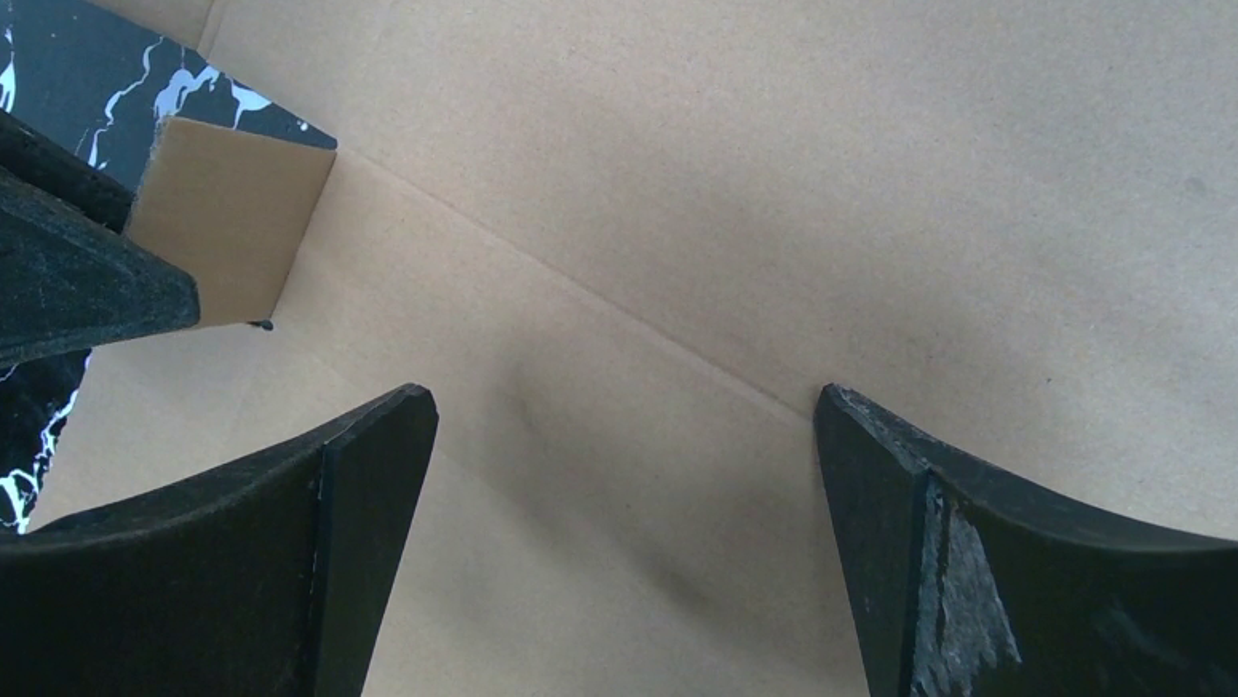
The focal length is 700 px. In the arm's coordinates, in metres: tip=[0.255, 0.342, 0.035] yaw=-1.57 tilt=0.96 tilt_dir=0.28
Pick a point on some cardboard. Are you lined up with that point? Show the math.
Cardboard: at (746, 168)
Spot straight below the gripper: (650, 396)
Error right in the picture ≈ 0.024 m
Error up in the picture ≈ 0.052 m
Picture right, in the arm's axes = (cos(yaw), sin(yaw)) = (cos(-1.57), sin(-1.57)) = (0.001, -1.000)
Picture up, in the arm's axes = (-sin(yaw), cos(yaw)) = (1.000, 0.001)
Move = error right × picture right + error up × picture up = 0.024 × (0.001, -1.000) + 0.052 × (1.000, 0.001) = (0.052, -0.024) m
Target = tip + move = (0.255, 0.342) + (0.052, -0.024) = (0.307, 0.318) m
Distance to move = √(0.052² + (-0.024)²) = 0.057 m
Lined up (within 0.02 m)? 0.057 ≥ 0.02, so no
